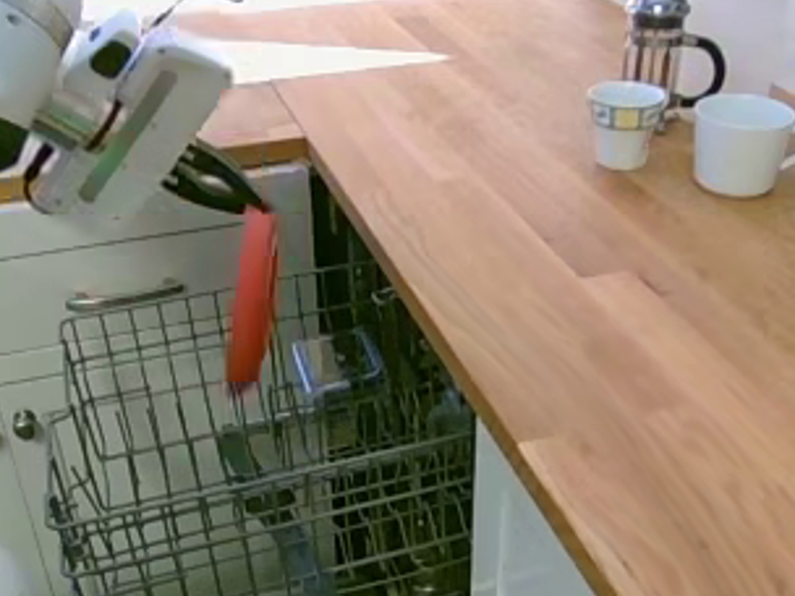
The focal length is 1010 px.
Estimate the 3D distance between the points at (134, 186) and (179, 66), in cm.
11.9
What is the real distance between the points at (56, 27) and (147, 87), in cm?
12.8
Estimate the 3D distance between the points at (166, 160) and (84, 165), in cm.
6.7
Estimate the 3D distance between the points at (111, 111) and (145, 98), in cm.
3.0
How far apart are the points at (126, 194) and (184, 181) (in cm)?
5.1
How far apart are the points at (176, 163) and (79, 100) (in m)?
0.106
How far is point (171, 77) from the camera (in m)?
0.836
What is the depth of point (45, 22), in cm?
70.3
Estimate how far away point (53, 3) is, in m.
0.706
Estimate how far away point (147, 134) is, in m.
0.858
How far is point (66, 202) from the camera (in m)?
0.878
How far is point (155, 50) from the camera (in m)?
0.810
